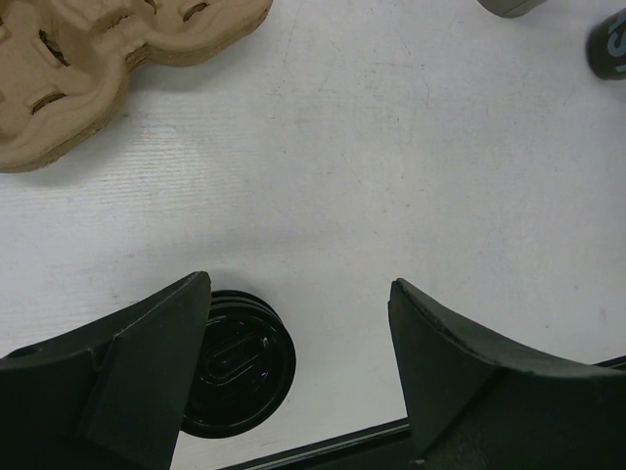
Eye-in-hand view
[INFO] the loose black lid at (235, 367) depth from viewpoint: 10 inches
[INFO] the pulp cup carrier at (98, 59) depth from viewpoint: 8 inches
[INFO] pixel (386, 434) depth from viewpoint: 14 inches
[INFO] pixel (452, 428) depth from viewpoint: 3 inches
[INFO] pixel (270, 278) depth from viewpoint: 12 inches
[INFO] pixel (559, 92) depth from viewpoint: 15 inches
